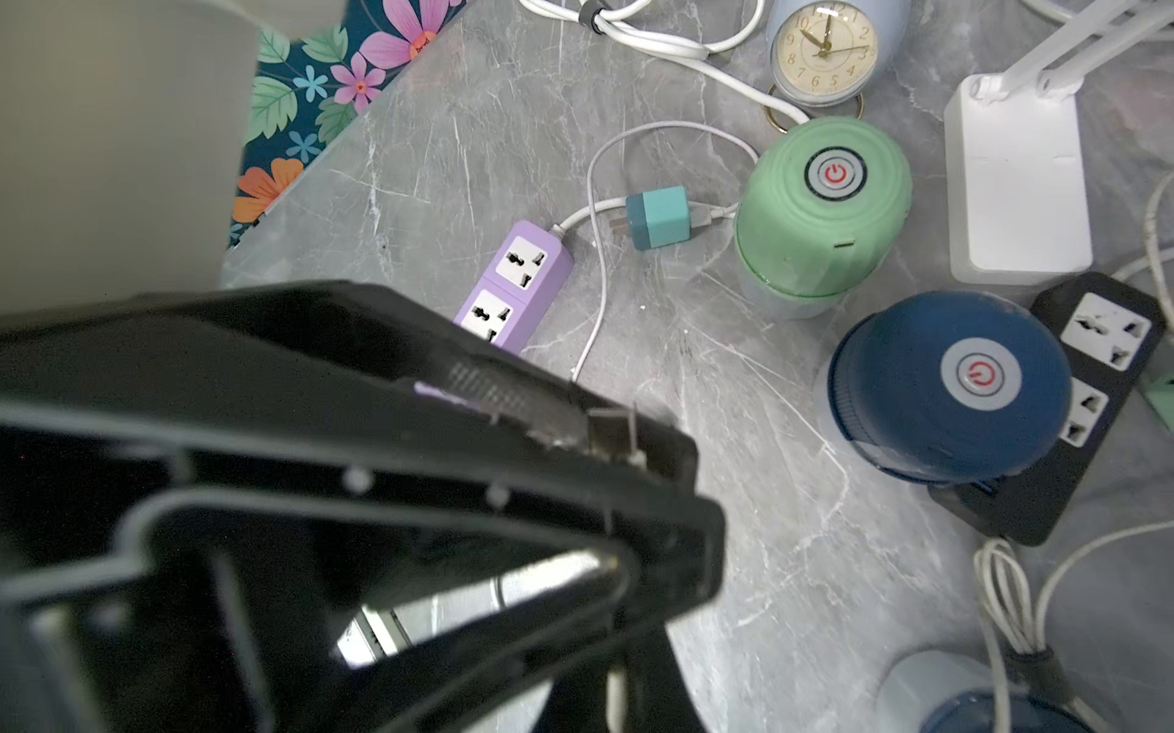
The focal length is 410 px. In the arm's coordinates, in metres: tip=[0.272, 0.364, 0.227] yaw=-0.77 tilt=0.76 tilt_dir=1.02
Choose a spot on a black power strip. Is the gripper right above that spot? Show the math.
Black power strip: pixel (1093, 394)
Spot straight below the gripper: (666, 518)
Error right in the picture ≈ 0.246 m
Error up in the picture ≈ 0.070 m
Picture right, in the arm's axes = (cos(yaw), sin(yaw)) = (cos(-0.77), sin(-0.77)) = (0.718, -0.696)
Picture up, in the arm's axes = (-sin(yaw), cos(yaw)) = (0.696, 0.718)
Move = error right · picture right + error up · picture up = 0.246 · (0.718, -0.696) + 0.070 · (0.696, 0.718) = (0.225, -0.121) m
Goal = tip + move = (0.272, 0.364) + (0.225, -0.121) = (0.497, 0.243) m
Length of the move = √(0.225² + (-0.121)²) = 0.255 m
Lined up (within 0.02 m)? 0.255 ≥ 0.02, so no
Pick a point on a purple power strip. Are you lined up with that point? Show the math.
Purple power strip: pixel (513, 286)
Spot straight below the gripper: (666, 518)
Error right in the picture ≈ -0.113 m
Error up in the picture ≈ 0.162 m
Picture right, in the arm's axes = (cos(yaw), sin(yaw)) = (cos(-0.77), sin(-0.77)) = (0.718, -0.696)
Picture up, in the arm's axes = (-sin(yaw), cos(yaw)) = (0.696, 0.718)
Move = error right · picture right + error up · picture up = -0.113 · (0.718, -0.696) + 0.162 · (0.696, 0.718) = (0.032, 0.195) m
Goal = tip + move = (0.272, 0.364) + (0.032, 0.195) = (0.304, 0.559) m
Length of the move = √(0.032² + 0.195²) = 0.198 m
Lined up (within 0.02 m)? 0.198 ≥ 0.02, so no
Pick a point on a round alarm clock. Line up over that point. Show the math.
Round alarm clock: pixel (823, 48)
Spot straight below the gripper: (666, 518)
Error right in the picture ≈ 0.117 m
Error up in the picture ≈ 0.283 m
Picture right, in the arm's axes = (cos(yaw), sin(yaw)) = (cos(-0.77), sin(-0.77)) = (0.718, -0.696)
Picture up, in the arm's axes = (-sin(yaw), cos(yaw)) = (0.696, 0.718)
Move = error right · picture right + error up · picture up = 0.117 · (0.718, -0.696) + 0.283 · (0.696, 0.718) = (0.281, 0.122) m
Goal = tip + move = (0.272, 0.364) + (0.281, 0.122) = (0.553, 0.486) m
Length of the move = √(0.281² + 0.122²) = 0.306 m
Lined up already (within 0.02 m)? 0.306 ≥ 0.02, so no
